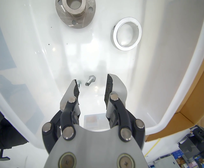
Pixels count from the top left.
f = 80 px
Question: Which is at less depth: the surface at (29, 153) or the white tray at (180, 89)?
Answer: The nearer one is the white tray at (180, 89).

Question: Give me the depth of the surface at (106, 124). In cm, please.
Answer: Roughly 13.2 centimetres.

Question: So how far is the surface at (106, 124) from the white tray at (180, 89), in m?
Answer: They're about 0.116 metres apart.

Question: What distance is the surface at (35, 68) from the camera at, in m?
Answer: 0.144 metres from the camera.

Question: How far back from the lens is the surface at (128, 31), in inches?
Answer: The camera is 5.2 inches from the surface at (128, 31).

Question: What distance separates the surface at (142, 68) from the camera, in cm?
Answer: 17.0 centimetres, roughly.

